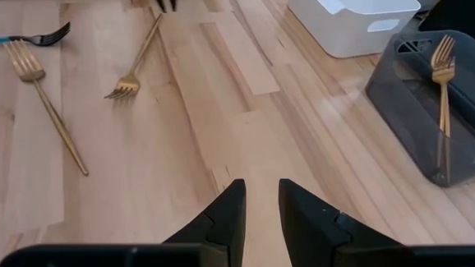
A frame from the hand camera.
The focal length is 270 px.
The side offset from the fingertips to the gold utensil @ column 27, row 66 works out to 275 millimeters left.
The gap between the jaw tips and the gold fork @ column 442, row 60 is about 399 millimeters.
I need to move sideways to line up with the gold handle @ column 57, row 120, and the move is 214 millimeters left.
To reach the blue-handled utensil @ column 42, row 39, the hand has to go left.
